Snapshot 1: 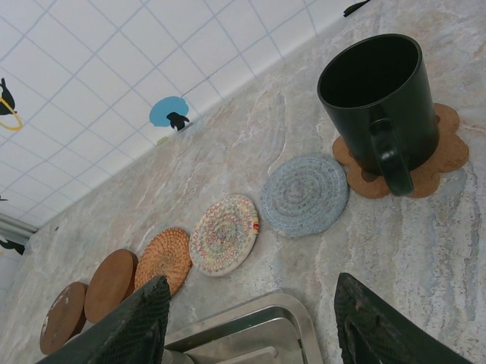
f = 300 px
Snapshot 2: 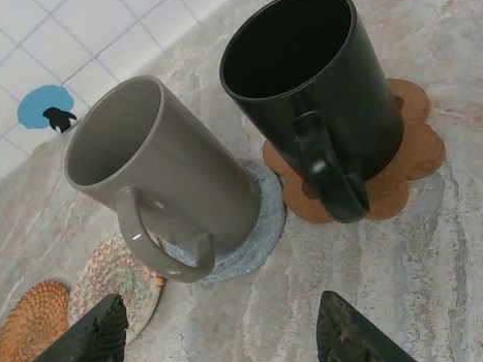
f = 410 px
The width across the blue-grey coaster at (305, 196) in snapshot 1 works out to 11 cm.
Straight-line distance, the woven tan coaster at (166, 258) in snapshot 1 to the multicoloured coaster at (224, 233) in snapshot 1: 10 cm.
